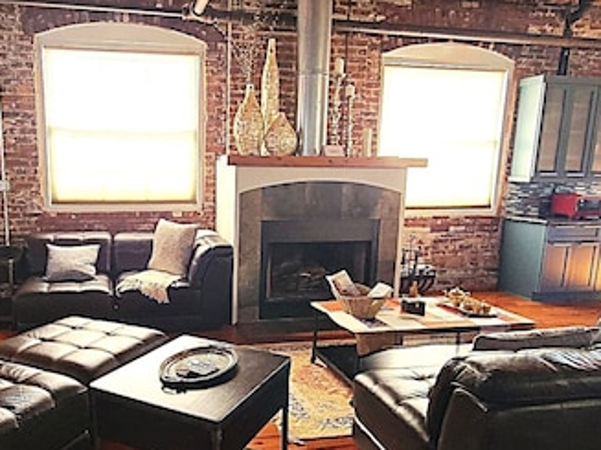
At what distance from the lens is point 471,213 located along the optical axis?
245 inches

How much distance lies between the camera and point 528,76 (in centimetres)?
619

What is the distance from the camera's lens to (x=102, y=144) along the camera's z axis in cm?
496

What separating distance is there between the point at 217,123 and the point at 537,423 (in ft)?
13.5

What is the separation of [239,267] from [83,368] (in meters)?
2.36

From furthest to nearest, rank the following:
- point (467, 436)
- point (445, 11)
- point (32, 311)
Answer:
point (445, 11)
point (32, 311)
point (467, 436)

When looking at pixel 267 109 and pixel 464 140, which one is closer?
pixel 267 109

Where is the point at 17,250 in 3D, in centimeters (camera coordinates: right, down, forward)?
(-249, 22, 451)

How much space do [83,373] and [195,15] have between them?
356 centimetres

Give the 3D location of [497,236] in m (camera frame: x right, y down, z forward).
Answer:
(2.15, 0.14, 6.36)

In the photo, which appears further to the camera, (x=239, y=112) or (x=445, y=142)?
(x=445, y=142)

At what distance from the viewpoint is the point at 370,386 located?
8.14 ft

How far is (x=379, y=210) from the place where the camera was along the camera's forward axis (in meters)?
5.11

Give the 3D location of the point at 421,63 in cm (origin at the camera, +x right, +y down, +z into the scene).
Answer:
(119, -162, 579)

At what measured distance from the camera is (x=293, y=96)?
17.7 feet

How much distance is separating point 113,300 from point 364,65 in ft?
11.0

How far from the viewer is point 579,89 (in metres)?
5.99

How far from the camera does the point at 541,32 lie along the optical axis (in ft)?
20.0

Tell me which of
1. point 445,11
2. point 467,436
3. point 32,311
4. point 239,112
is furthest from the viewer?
point 445,11

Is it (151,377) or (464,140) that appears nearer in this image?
(151,377)

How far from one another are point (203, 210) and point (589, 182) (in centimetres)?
413

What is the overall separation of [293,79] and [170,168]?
4.78 ft

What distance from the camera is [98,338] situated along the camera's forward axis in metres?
2.77
